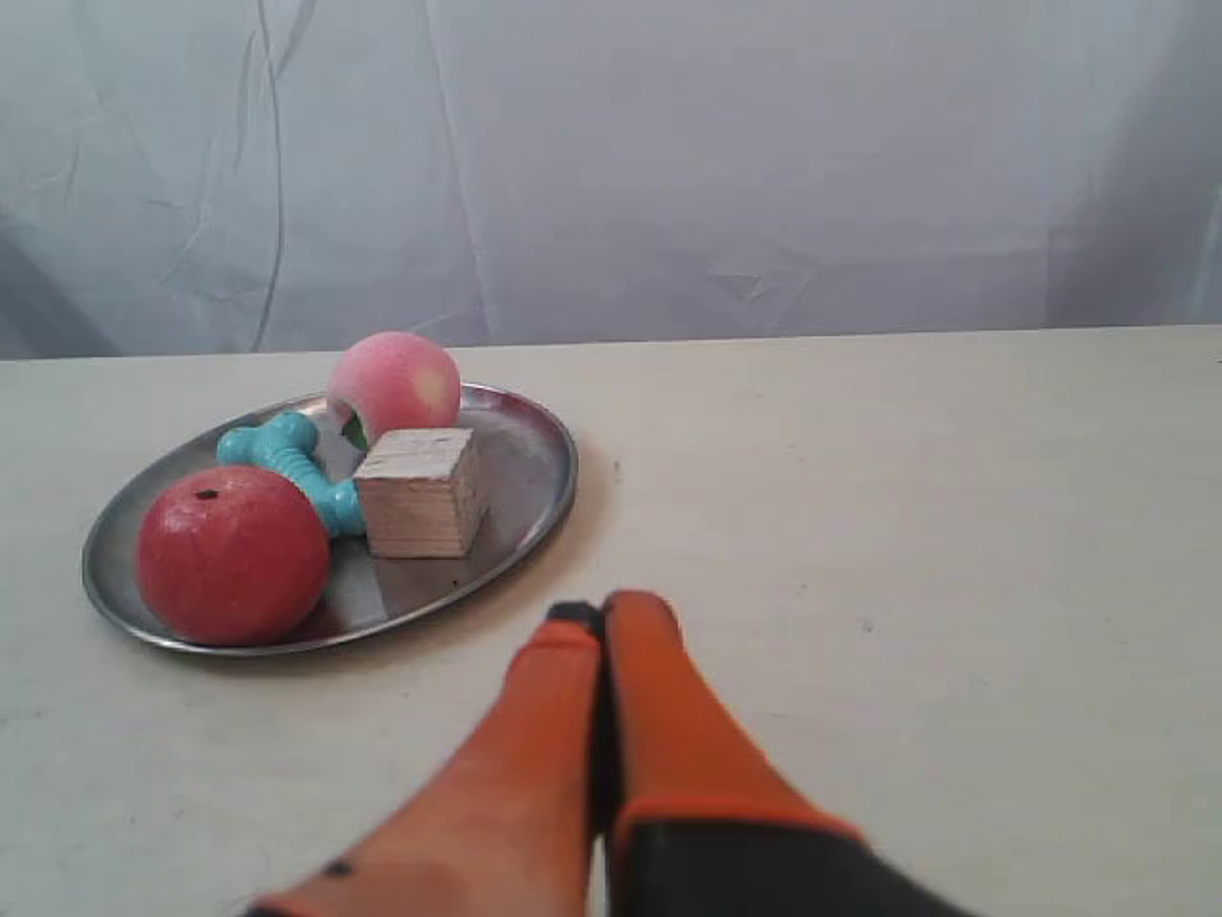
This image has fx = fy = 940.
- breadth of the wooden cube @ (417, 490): 6.5 centimetres
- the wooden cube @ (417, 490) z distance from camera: 47.3 centimetres
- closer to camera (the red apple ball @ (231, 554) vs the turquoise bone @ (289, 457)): the red apple ball
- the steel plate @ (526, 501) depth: 53.1 centimetres
